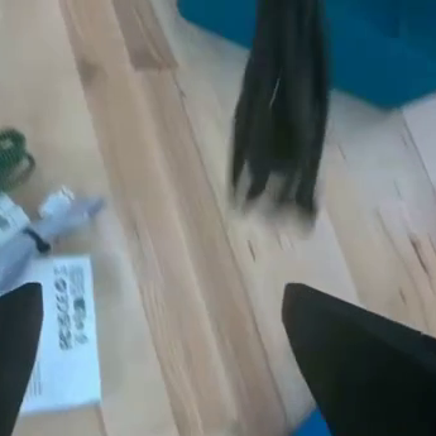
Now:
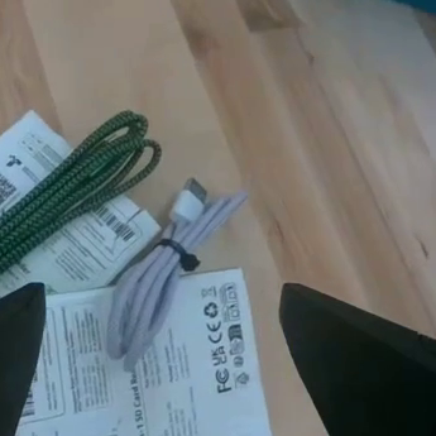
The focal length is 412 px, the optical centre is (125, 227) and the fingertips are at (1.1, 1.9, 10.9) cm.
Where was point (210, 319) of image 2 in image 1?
[59, 292]
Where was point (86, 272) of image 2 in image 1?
out of view
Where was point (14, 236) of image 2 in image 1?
out of view
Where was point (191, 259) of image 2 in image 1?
[44, 245]
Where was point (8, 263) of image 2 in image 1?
out of view
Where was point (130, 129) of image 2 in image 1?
[13, 143]
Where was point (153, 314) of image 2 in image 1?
[9, 285]
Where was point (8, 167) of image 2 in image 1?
out of view
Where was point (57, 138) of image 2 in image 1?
out of view
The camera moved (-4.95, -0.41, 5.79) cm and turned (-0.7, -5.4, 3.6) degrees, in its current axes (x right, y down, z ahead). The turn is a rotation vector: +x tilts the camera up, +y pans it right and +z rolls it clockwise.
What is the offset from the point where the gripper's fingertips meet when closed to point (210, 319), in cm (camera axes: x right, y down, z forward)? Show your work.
In image 1: (59, 292)
Lens distortion: small
Corrected for the turn = (59, 292) rotated by (0.7, 5.4, -3.6) degrees = (102, 289)
Disparity in x = 102 - 210 = -108 px
Pixels from centre = 102 - 125 = -23 px
Depth = (focal length * move right - pixels from centre * move ahead) / disparity = (412 * (-4.95) - (-23) * 5.79) / (-108) = (-2039.4 - (-133.17)) / (-108) = -1906.23 / (-108) = 17.7 cm
Right of the camera = (x - centre x) * depth / focal length = (210 - 125) * 17.7 / 412 = 3.7 cm
Down from the camera = (y - centre y) * depth / focal length = (319 - 227) * 17.7 / 412 = 4.0 cm
Offset = (right, down, depth) - fingertips = (3.7, 4.0, 17.7) - (1.1, 1.9, 10.9) = (2.6, 2.1, 6.8) cm
If I closed now, would that point be between the fingertips? no
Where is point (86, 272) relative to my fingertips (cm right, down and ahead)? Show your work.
In image 1: out of view, so can't triangulate
Estimated depth ~ 18.1 cm
Right of the camera = (x - centre x) * depth / focal length = (86 - 125) * 18.1 / 412 = -1.7 cm
Down from the camera = (y - centre y) * depth / focal length = (272 - 227) * 18.1 / 412 = 2.0 cm
Offset = (right, down, depth) - fingertips = (-1.7, 2.0, 18.1) - (1.1, 1.9, 10.9) = (-2.8, 0.1, 7.2) cm
If I closed now, would that point be between the fingertips? no
